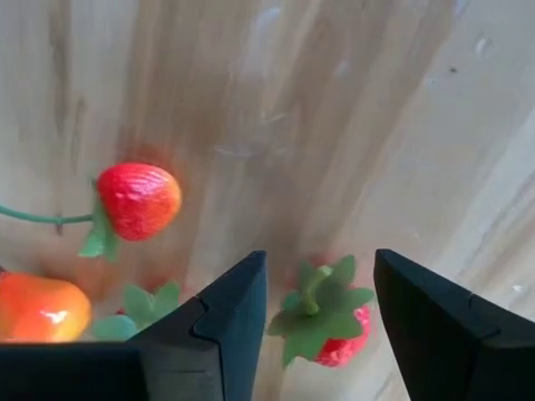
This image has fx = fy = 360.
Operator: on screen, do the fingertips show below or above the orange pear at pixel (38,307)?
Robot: The fingertips appear above the orange pear at pixel (38,307) in the image.
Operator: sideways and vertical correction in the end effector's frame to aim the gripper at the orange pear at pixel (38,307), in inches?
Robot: It's 4 in left and 1 in down in the gripper's frame.
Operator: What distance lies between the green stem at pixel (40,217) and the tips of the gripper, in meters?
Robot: 0.11 m away.
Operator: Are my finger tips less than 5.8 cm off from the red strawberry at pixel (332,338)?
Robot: yes
